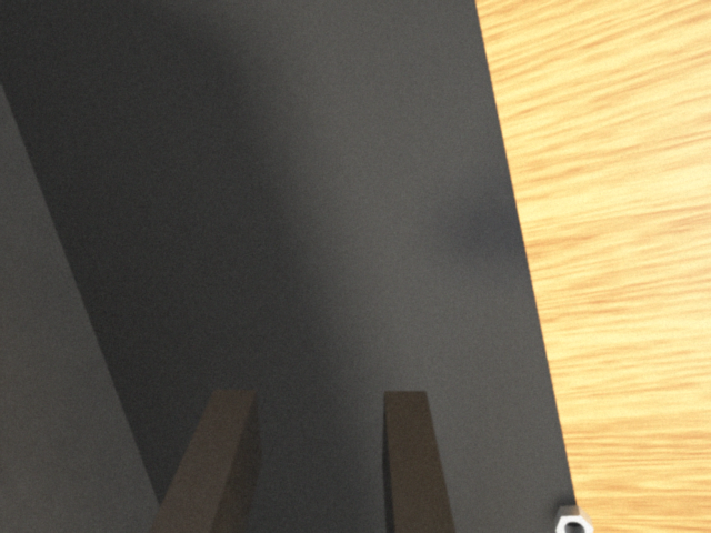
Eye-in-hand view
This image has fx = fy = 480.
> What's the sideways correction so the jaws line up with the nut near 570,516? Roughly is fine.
0.12 m right.
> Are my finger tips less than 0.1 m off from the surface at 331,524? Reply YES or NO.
NO.
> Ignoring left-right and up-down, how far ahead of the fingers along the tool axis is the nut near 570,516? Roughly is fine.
About 0.10 m.
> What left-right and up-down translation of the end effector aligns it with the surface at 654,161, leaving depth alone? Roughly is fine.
0.14 m right; 0.03 m up.
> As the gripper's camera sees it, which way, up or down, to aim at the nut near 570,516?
Down.
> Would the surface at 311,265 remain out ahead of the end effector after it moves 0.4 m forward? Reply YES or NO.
NO.
